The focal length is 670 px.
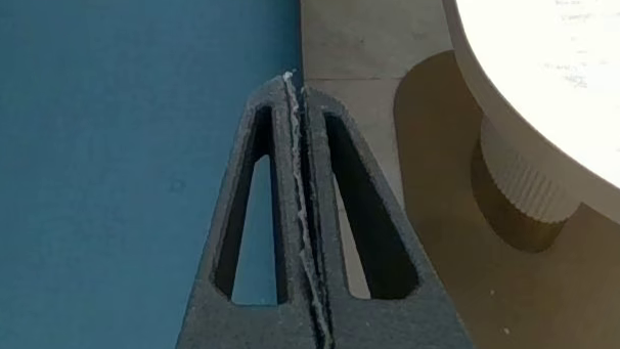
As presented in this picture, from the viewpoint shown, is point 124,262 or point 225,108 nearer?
point 124,262

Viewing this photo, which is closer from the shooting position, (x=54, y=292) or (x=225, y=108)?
(x=54, y=292)

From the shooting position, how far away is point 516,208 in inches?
44.48

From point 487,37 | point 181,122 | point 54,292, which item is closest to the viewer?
point 487,37

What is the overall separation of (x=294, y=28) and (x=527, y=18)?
51.6 centimetres

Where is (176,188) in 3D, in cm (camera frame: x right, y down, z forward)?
(-14.4, 1.4, 70.4)

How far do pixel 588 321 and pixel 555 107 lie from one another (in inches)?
34.25

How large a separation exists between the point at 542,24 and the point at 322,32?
1216 millimetres

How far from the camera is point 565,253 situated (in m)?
1.19

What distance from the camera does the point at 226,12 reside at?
0.89 metres

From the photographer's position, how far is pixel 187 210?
2.255 feet

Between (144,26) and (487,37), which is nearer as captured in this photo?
(487,37)

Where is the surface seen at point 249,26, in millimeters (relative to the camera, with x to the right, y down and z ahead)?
(-82, -198, 870)

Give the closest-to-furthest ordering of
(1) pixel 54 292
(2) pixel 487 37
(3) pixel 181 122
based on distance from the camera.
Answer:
1. (2) pixel 487 37
2. (1) pixel 54 292
3. (3) pixel 181 122

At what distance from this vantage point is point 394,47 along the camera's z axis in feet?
5.09

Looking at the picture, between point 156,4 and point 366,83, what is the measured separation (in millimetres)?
673

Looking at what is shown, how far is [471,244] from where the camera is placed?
3.920ft

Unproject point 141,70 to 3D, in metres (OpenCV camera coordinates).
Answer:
(-0.213, -0.132, 0.813)

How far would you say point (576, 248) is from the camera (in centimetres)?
120.0

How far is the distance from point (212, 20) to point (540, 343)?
705 millimetres

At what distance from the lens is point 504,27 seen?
0.39m

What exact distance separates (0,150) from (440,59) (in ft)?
3.30

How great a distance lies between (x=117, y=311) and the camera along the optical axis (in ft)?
2.02
